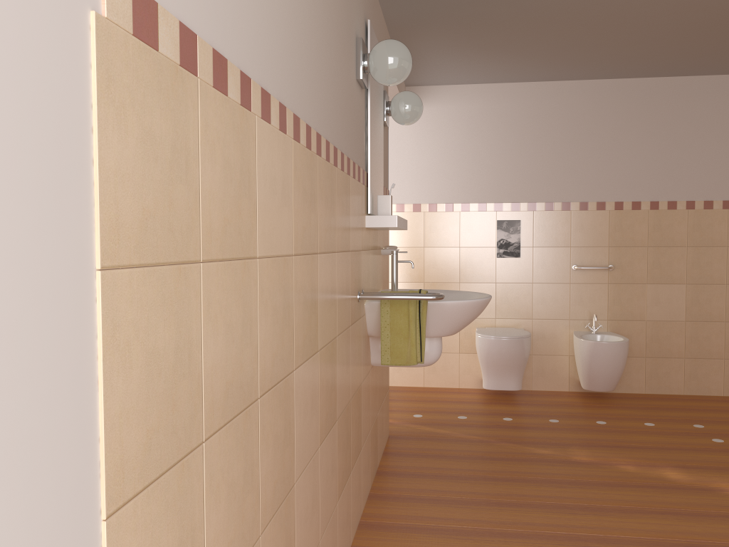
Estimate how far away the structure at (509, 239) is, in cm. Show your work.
Edges: (508, 220), (508, 257)
Physical size ≈ 27.7 cm
Size in pixels = 257 - 220 = 37 px
Focal length ≈ 630 px
Distance = focal length · physical size / size in pixels = 630 · 27.7 / 37 = 471.6 cm
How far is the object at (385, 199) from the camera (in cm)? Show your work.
Edges: (391, 184), (389, 215)
Physical size ≈ 13.7 cm
Size in pixels = √((391 - 389)² + (215 - 184)²) = 31 px
Distance = focal length · physical size / size in pixels = 630 · 13.7 / 31 = 278.4 cm
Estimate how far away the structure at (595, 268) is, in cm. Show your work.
Edges: (571, 267), (614, 267)
Physical size ≈ 30.8 cm
Size in pixels = 614 - 571 = 43 px
Distance = focal length · physical size / size in pixels = 630 · 30.8 / 43 = 451.3 cm
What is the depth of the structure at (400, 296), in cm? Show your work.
Edges: (356, 296), (444, 296)
Physical size ≈ 34.1 cm
Size in pixels = 444 - 356 = 88 px
Distance = focal length · physical size / size in pixels = 630 · 34.1 / 88 = 244.1 cm
